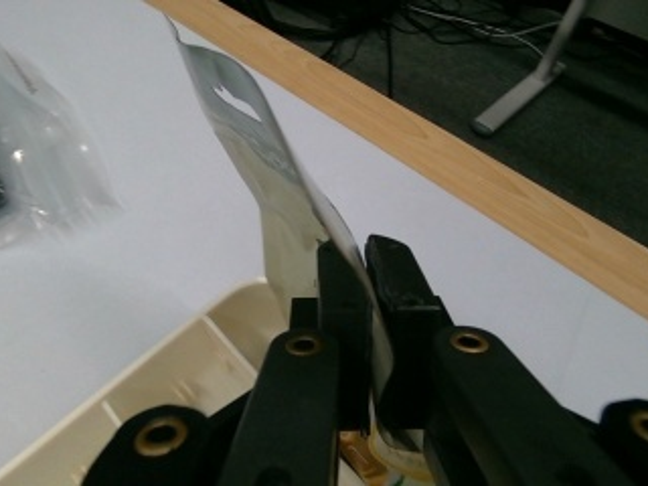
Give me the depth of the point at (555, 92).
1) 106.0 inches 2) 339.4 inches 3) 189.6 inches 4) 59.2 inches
4
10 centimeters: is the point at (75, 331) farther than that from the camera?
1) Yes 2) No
1
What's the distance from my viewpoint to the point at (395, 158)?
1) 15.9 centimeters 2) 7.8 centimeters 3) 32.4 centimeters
3
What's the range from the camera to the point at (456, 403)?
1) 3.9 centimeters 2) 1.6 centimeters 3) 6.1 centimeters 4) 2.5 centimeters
3
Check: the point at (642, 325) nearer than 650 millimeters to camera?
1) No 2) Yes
2
